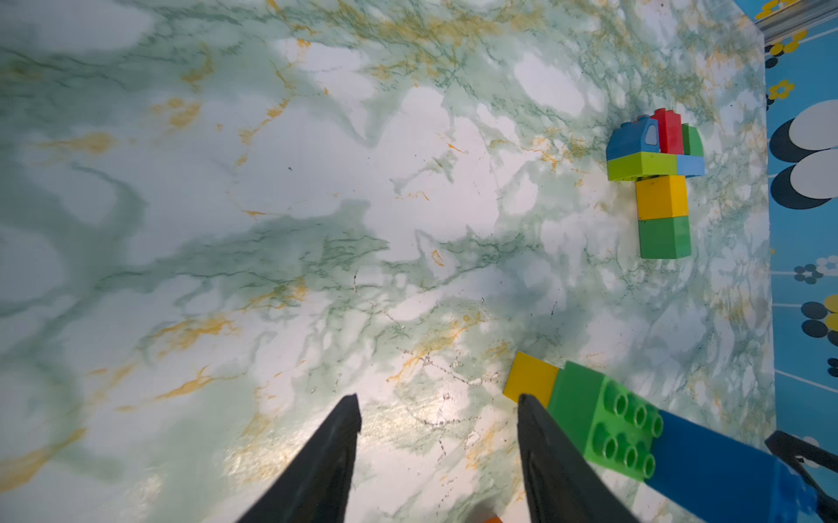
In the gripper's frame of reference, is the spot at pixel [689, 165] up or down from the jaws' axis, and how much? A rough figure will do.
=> Up 2 cm.
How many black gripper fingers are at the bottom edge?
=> There are two black gripper fingers.
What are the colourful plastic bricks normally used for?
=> Building things in play
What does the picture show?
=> A black gripper above a marble-patterned surface with colourful toy bricks on the right, beside a blue flowered fabric or mat.
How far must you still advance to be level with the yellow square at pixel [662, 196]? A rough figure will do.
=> About 22 cm.
